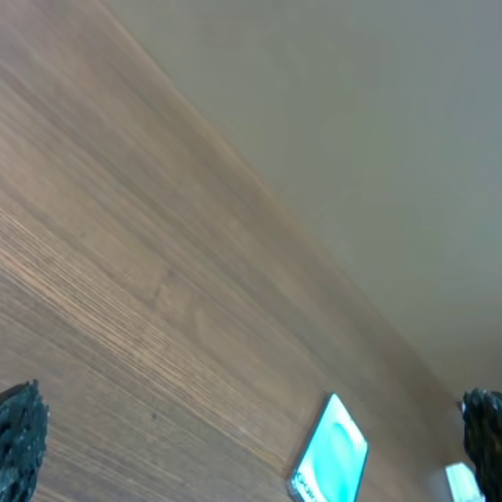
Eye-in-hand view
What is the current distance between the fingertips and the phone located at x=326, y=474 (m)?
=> 0.329 m
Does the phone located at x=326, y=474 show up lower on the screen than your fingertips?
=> yes
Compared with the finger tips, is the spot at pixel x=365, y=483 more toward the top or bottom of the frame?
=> bottom
